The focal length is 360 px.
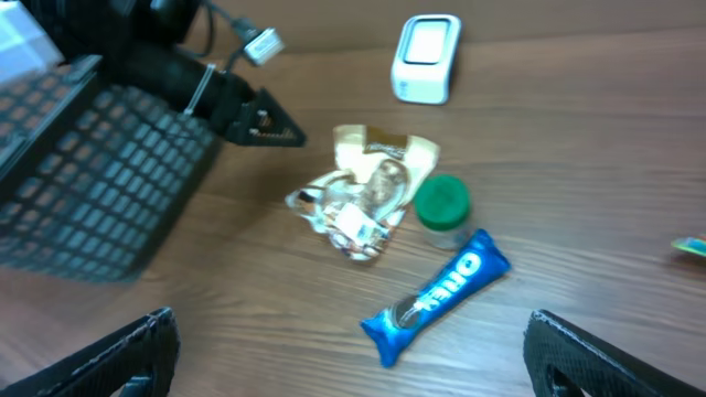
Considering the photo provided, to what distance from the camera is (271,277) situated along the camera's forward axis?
0.54 metres

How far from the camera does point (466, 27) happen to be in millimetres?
632

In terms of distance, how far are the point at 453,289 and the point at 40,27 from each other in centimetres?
45.3

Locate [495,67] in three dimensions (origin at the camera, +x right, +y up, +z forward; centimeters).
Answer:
(24.7, 21.8, 60.1)

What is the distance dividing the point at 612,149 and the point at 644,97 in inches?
3.86

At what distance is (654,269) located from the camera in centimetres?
38.6

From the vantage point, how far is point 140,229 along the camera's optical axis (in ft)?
1.93

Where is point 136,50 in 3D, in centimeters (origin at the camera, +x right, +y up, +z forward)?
(-21.2, 14.5, 35.1)

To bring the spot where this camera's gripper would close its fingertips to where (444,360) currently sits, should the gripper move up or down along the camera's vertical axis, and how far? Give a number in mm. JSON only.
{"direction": "down", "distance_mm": 153}

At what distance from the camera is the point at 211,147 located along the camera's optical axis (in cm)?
68.9

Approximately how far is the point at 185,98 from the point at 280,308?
11.92 inches

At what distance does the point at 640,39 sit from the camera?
0.54m

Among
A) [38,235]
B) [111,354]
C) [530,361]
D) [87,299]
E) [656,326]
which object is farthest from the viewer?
[87,299]

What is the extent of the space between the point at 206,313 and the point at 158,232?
185mm

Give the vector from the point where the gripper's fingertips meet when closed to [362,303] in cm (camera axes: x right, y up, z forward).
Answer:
(1.7, -10.7, 37.8)

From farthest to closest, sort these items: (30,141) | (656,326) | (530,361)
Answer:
(30,141) → (656,326) → (530,361)

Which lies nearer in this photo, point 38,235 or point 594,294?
point 594,294

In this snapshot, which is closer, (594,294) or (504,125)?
(594,294)

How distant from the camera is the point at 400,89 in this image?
604 millimetres

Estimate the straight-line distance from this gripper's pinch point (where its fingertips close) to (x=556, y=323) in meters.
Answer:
0.05

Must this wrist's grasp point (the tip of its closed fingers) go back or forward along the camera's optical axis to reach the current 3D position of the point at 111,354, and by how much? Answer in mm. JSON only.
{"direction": "back", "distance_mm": 26}

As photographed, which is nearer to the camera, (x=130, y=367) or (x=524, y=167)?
(x=130, y=367)

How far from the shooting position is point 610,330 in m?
0.37

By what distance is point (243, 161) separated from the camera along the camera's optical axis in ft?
2.25

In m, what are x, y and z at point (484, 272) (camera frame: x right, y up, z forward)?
(0.156, -0.088, 0.411)

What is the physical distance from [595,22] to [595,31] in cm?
1.6

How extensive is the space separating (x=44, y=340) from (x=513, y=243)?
2.584 ft
